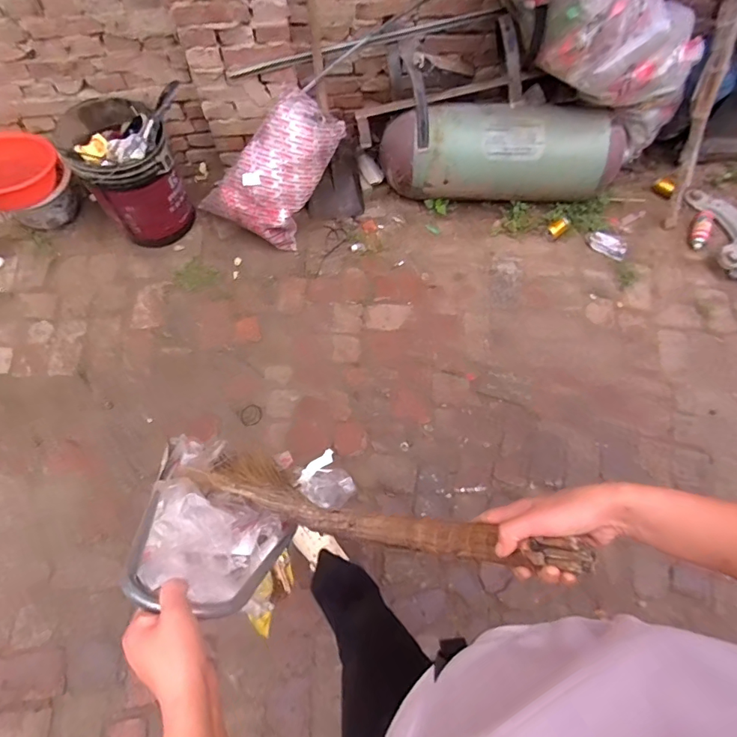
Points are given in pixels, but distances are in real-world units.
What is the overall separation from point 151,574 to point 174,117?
161.3cm

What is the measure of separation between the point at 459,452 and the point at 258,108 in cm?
136.7

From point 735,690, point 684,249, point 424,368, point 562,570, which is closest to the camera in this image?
point 735,690

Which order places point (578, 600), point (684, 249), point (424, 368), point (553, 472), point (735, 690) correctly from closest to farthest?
point (735, 690), point (578, 600), point (553, 472), point (424, 368), point (684, 249)

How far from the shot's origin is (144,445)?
152.6 centimetres

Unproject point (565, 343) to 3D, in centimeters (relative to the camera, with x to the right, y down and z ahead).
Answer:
(72.6, -9.3, 168.8)

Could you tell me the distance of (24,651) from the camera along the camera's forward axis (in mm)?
1264

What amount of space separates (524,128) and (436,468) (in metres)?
1.170

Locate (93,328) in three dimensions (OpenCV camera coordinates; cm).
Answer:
(-99.9, -14.5, 166.0)

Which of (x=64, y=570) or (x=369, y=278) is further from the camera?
(x=369, y=278)

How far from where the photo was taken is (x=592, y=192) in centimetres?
180.2

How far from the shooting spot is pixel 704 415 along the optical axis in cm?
160.2

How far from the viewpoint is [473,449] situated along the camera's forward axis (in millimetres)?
1534

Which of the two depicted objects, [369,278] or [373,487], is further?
[369,278]

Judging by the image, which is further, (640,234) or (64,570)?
(640,234)

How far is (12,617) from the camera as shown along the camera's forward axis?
1.295 m

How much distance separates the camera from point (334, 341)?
1671mm

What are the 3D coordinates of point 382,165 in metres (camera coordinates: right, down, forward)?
(0.054, -0.791, 1.780)

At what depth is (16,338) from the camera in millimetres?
1619

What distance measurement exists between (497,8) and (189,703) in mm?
1893

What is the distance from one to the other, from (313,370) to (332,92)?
1024 mm

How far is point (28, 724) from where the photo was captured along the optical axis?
3.910 ft

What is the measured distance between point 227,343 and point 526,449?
1.108 m
